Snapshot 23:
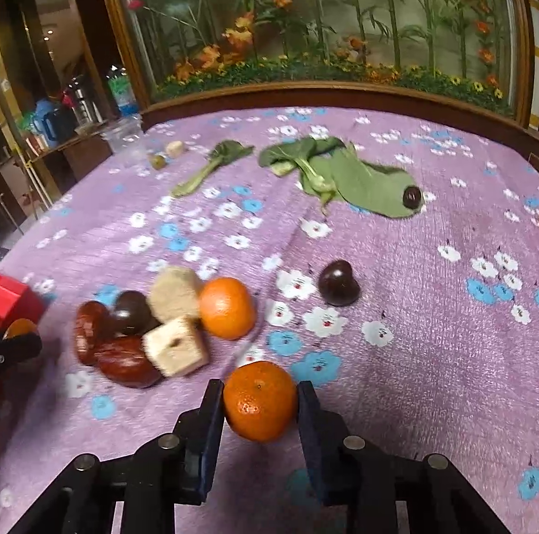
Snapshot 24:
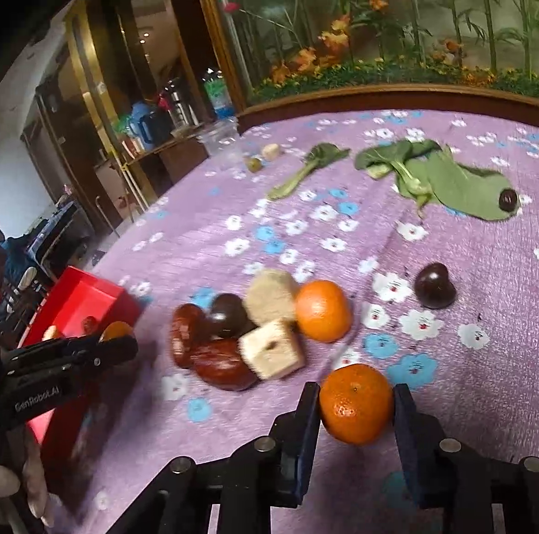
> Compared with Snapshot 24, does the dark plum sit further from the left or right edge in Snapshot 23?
Right
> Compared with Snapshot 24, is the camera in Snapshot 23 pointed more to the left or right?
Right
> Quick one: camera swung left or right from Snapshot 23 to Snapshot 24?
Left
